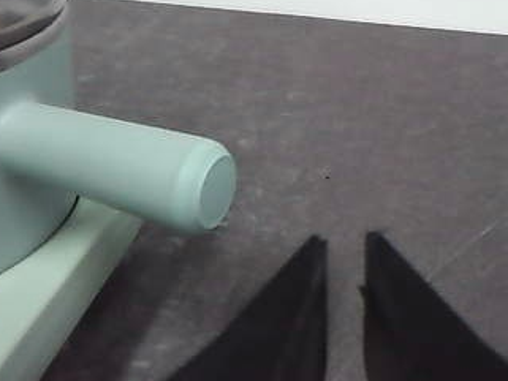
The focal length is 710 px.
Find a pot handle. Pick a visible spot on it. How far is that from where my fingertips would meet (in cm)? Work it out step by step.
Where the fingertips would meet: pixel (349, 258), depth: about 12.3 cm
Pot handle: pixel (170, 177), depth: about 22.6 cm
Forward = object depth - fingertip depth = 22.6 - 12.3 = 10.3 cm
Right of the fingertips: about -5.6 cm
Down from the fingertips: about -0.1 cm
Total distance = sqrt(forward^2 + right^2 + down^2) = sqrt(10.3^2 + (-5.6)^2 + (-0.1)^2) = 11.7 cm
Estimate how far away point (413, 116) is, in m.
0.546
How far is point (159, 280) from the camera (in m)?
0.357
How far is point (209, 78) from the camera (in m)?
0.592
